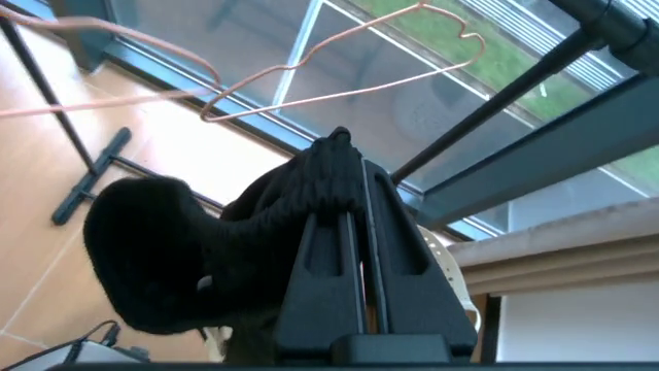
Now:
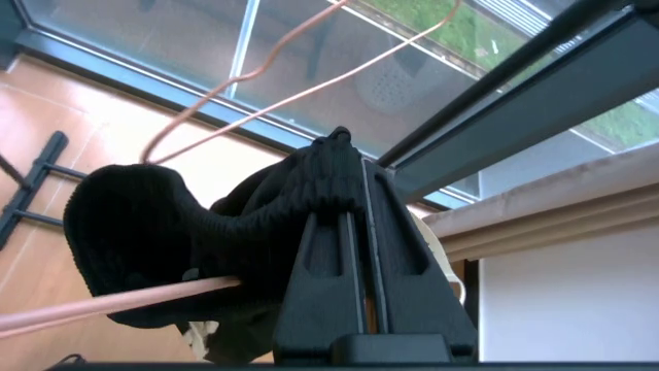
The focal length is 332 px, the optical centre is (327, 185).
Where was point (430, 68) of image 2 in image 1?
[467, 102]
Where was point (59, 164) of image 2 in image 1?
[121, 155]
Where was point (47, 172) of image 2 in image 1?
[111, 161]
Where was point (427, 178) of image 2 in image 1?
[453, 206]
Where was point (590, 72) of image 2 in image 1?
[621, 114]
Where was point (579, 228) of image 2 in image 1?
[606, 270]
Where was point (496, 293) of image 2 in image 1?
[517, 331]
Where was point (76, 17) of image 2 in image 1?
[155, 33]
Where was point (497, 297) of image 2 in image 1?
[518, 335]
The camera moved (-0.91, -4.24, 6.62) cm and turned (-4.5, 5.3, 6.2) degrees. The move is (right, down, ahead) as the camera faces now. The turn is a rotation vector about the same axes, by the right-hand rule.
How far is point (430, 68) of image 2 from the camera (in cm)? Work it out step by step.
Match in image 1: (467, 102)
Lens distortion: small
Corrected for the turn = (467, 102) rotated by (4.5, -5.3, -6.2) degrees = (424, 64)
Shift in x = 424 - 430 = -6 px, too small to triangulate
Estimated depth ≈ 97.5 cm
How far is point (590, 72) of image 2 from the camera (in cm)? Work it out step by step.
Match in image 1: (621, 114)
Lens distortion: small
Corrected for the turn = (621, 114) rotated by (4.5, -5.3, -6.2) degrees = (566, 64)
Shift in x = 566 - 590 = -24 px
Pixels from centre = 566 - 327 = 239 px
Depth = (focal length * move right - pixels from centre * move ahead) / shift = (332 * (-0.91) - 239 * 6.62) / (-24) = (-302.12 - 1582.18) / (-24) = -1884.3 / (-24) = 78.5 cm
